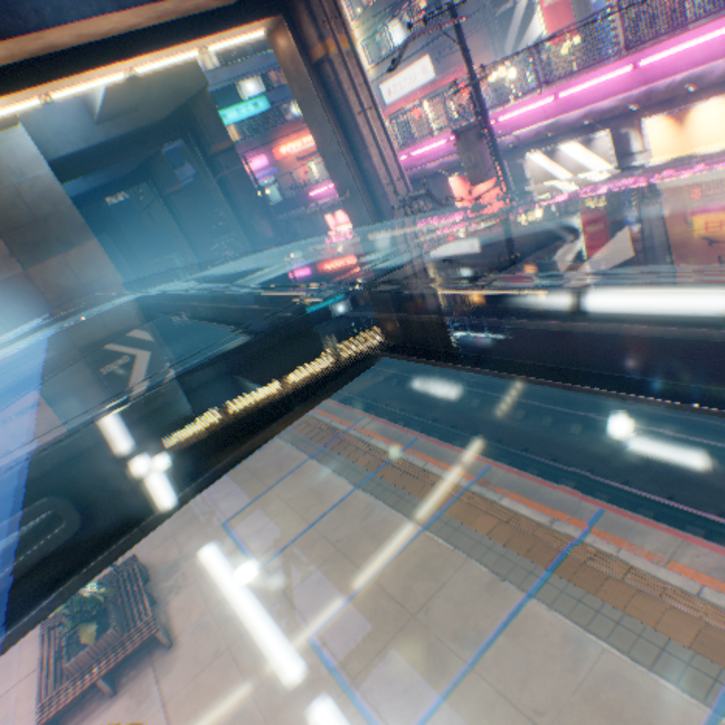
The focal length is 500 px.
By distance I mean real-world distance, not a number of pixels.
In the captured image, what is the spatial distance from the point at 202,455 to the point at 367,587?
907cm

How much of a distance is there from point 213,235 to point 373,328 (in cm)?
4593

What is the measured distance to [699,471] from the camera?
35.0ft

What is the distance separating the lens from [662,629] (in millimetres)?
7129

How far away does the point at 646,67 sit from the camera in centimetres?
1157

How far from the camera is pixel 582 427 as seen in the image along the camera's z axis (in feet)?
44.3

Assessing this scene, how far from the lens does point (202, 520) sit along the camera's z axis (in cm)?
1577

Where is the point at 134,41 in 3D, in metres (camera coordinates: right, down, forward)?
(-6.40, -9.09, 14.41)

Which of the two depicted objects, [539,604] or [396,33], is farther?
[396,33]

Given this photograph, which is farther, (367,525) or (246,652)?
(367,525)

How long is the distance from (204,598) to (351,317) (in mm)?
12047

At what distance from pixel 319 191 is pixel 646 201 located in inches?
952

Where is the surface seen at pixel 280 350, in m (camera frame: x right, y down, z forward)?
(-0.41, -0.06, 2.56)

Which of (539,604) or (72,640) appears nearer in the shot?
(539,604)

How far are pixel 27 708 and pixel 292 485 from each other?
25.4 feet

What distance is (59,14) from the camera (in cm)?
1233

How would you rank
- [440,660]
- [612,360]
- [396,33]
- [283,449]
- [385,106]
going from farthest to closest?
1. [385,106]
2. [396,33]
3. [283,449]
4. [440,660]
5. [612,360]

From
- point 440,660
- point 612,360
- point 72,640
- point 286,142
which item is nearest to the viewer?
point 612,360

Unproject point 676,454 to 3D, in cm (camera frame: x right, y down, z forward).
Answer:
(745, 216, 1136)

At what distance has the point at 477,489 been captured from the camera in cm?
1149

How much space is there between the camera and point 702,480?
10426 millimetres

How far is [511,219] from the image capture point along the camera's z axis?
3.19 meters

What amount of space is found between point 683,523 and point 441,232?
45.9ft
